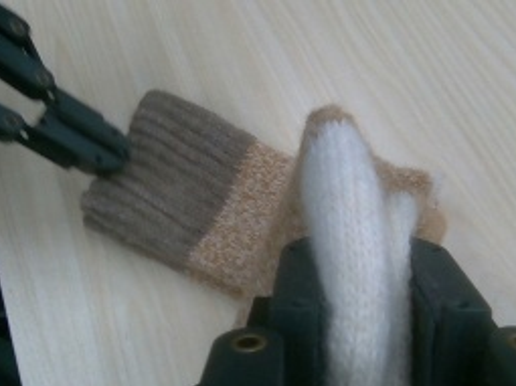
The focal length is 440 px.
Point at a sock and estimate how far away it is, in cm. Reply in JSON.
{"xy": [199, 203], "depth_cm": 24.0}
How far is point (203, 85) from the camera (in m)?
0.292
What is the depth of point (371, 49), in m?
0.302
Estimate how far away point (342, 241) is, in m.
0.087
